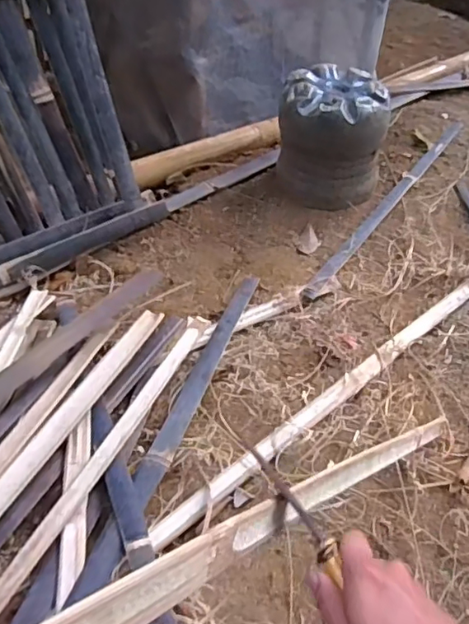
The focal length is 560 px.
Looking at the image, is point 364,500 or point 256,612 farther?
point 364,500

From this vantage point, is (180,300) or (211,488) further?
(180,300)

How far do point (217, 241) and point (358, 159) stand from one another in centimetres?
35.7

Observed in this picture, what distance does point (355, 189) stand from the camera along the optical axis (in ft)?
4.12

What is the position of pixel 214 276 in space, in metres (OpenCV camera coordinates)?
(-0.036, -0.074, 1.162)

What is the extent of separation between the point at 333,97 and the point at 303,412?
2.177ft

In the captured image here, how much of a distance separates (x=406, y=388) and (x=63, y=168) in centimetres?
80.8

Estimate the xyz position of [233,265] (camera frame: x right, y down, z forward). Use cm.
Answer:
(0.3, -9.8, 118.3)

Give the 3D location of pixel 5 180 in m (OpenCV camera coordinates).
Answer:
(-0.437, -0.255, 1.155)

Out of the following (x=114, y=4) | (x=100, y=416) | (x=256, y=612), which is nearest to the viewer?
(x=256, y=612)

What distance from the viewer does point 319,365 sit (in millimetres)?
977

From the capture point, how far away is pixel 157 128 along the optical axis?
164.1 cm

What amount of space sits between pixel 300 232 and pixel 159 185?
0.37 meters

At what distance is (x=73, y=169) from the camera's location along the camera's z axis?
1198mm

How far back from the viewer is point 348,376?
938mm

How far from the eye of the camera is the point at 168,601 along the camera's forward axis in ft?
1.02

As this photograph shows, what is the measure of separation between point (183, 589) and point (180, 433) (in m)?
0.55

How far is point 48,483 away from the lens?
81.1 cm

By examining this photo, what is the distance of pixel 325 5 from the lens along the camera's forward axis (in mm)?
1774

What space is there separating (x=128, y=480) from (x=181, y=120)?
105.4 cm

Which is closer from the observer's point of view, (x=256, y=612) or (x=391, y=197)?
(x=256, y=612)

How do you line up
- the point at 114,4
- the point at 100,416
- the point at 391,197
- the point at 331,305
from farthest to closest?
the point at 114,4, the point at 391,197, the point at 331,305, the point at 100,416

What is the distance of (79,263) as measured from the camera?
117.1cm
